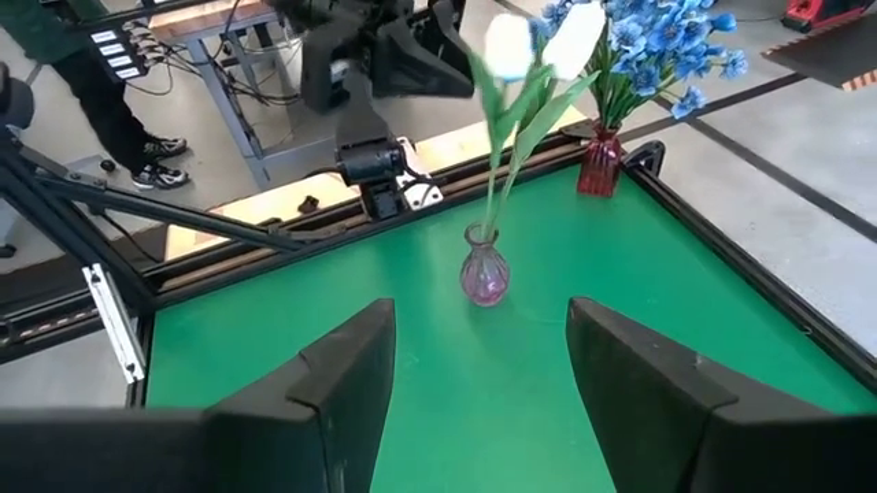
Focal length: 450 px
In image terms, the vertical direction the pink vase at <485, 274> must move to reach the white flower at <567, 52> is up.
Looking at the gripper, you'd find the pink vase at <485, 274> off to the right in this shot.
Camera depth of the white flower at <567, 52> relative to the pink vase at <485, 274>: closer.
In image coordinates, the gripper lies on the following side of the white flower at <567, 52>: left.
